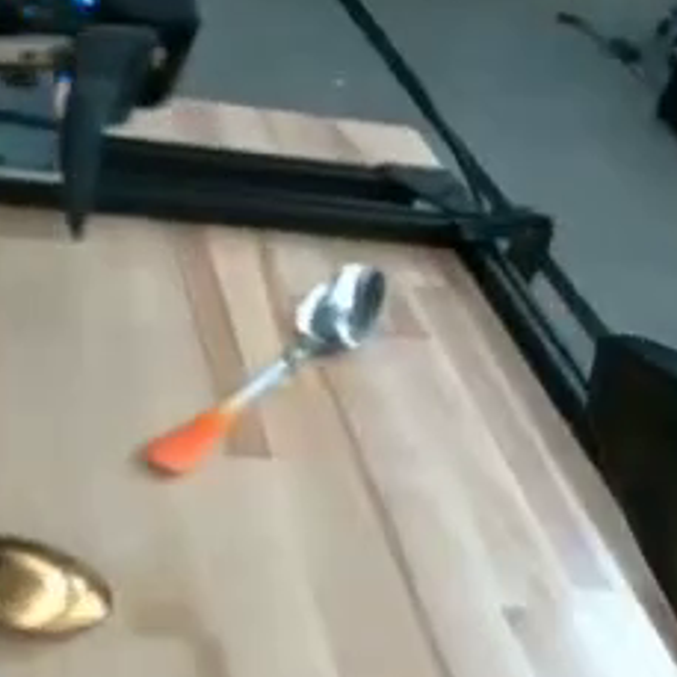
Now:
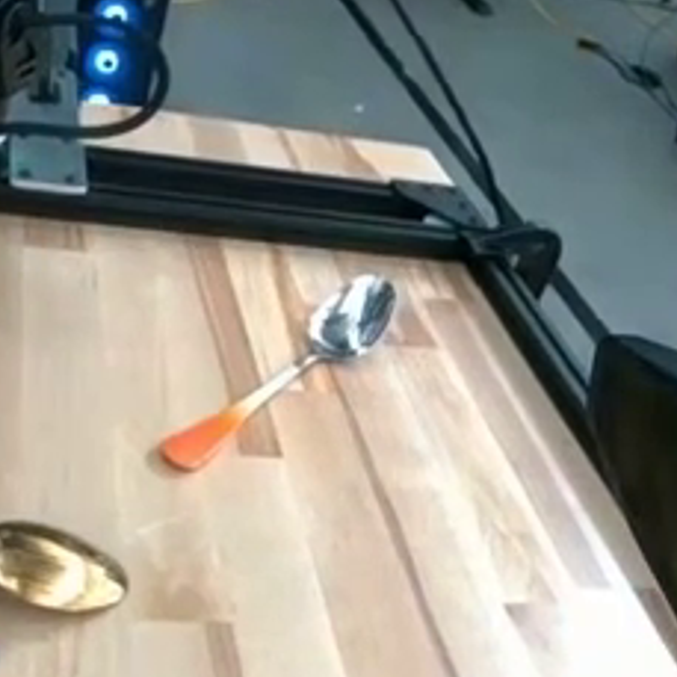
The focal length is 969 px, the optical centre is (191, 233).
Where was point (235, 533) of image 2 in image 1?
[223, 541]
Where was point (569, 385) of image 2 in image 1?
[565, 377]
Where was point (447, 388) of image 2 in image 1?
[441, 381]
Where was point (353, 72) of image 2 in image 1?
[334, 48]
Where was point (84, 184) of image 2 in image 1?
[60, 171]
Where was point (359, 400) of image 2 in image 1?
[350, 396]
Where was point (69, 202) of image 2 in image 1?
[45, 190]
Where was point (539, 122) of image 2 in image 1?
[519, 97]
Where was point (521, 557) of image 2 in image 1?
[520, 559]
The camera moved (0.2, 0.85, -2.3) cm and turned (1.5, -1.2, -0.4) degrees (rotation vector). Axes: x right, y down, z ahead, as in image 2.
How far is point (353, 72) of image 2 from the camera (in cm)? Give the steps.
Match in image 1: (334, 48)
Lens distortion: small
With the camera's turn undone = (334, 48) rotated by (-1.5, 1.2, 0.4) degrees = (355, 75)
Shift in y = 75 - 72 = 3 px, too small to triangulate
Depth ≈ 355.2 cm
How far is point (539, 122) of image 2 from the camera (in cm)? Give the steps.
Match in image 1: (519, 97)
Lens distortion: small
With the camera's turn undone = (519, 97) rotated by (-1.5, 1.2, 0.4) degrees = (542, 124)
Shift in x = 542 - 539 = 3 px, too small to triangulate
Depth ≈ 355.0 cm
